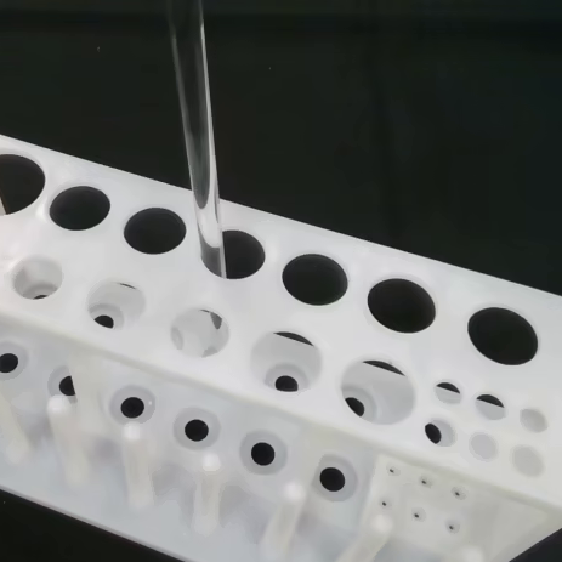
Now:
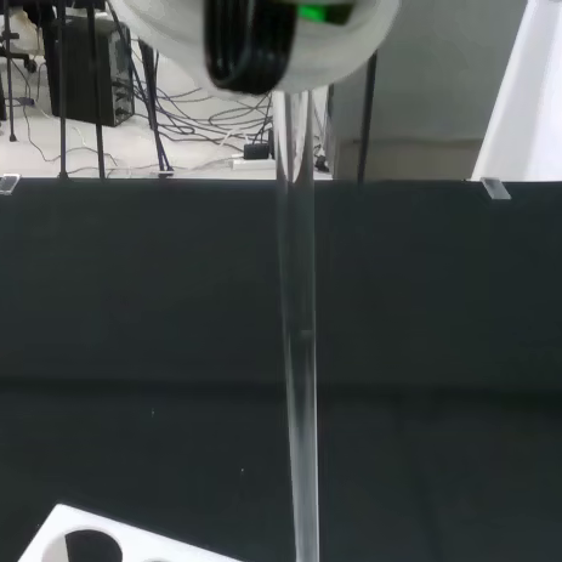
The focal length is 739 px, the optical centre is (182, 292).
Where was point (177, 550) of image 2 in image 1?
[104, 175]
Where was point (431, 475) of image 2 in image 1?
[394, 112]
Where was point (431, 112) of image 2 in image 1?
out of view
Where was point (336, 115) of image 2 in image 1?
out of view
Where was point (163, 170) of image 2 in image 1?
out of view
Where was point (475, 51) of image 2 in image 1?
out of view
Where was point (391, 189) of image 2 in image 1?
out of view
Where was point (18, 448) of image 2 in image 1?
out of view
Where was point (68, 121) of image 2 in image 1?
out of view
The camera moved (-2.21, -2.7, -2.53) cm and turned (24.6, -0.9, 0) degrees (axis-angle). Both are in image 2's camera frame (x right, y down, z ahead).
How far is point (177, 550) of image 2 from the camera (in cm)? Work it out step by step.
Same point in image 1: (104, 175)
Lens distortion: small
With the camera's turn undone = (104, 175) rotated by (-24.6, 0.9, 0) degrees = (114, 498)
Parallax in x = 114 - 177 = -63 px
Pixels from centre = 114 - 182 = -68 px
Depth = (focal length * move right - pixels from centre * move ahead) / parallax = (739 * (-2.21) - (-68) * (-2.53)) / (-63) = (-1633.19 - 172.04) / (-63) = -1805.23 / (-63) = 28.7 cm
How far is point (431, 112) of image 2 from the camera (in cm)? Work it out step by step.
Same point in image 1: out of view, so can't triangulate
Depth by eye ~ 204.4 cm
